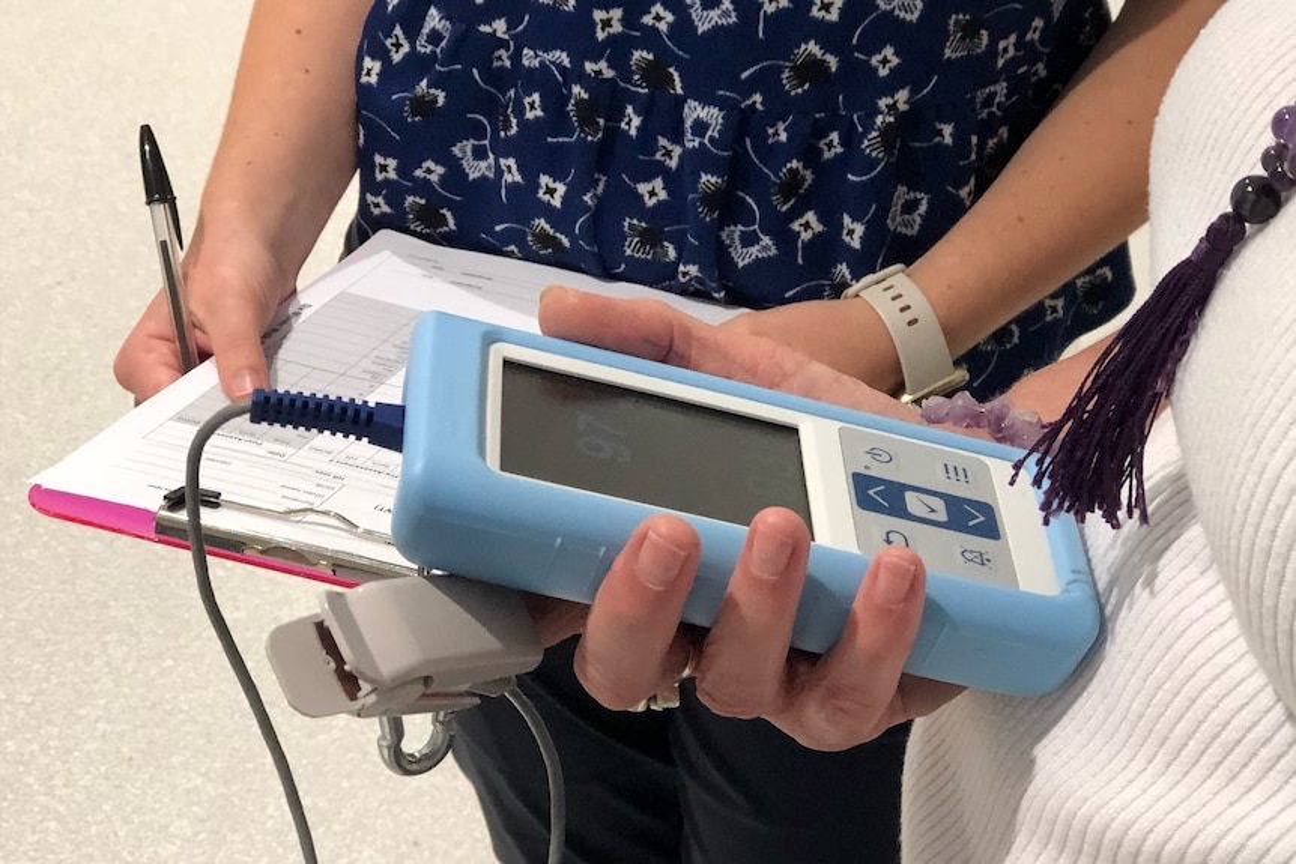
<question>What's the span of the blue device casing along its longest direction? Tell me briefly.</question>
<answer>Somewhere around 179mm.</answer>
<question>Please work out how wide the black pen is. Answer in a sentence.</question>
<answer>I'd put it at 8mm.</answer>
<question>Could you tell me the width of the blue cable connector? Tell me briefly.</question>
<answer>Maybe 9mm.</answer>
